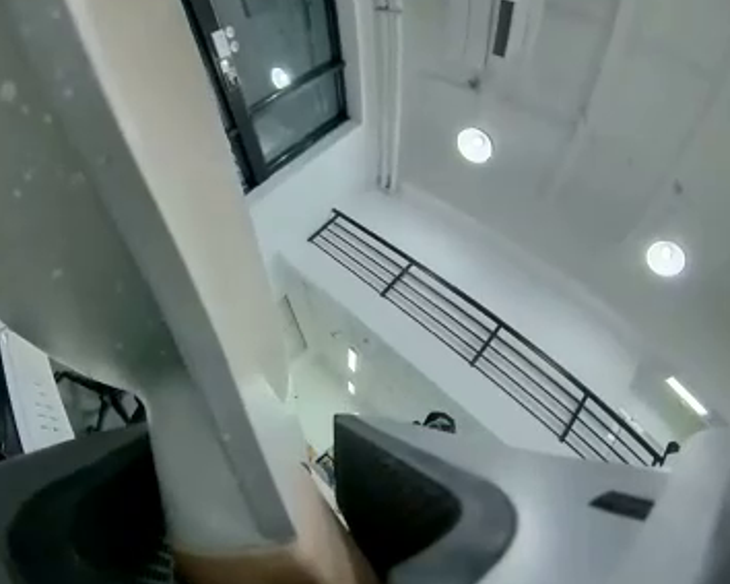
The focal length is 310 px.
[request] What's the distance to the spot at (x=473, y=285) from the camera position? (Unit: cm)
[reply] The spot at (x=473, y=285) sits about 469 centimeters away.
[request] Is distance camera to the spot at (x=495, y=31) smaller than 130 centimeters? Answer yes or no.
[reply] No.
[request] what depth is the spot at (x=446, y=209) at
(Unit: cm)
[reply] It's roughly 532 centimeters from the lens.
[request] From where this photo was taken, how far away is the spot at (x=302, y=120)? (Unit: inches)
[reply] 149 inches.
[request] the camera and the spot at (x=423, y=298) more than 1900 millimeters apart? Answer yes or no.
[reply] Yes.
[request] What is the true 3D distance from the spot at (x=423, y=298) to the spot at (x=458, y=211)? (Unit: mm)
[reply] About 1813 millimeters.
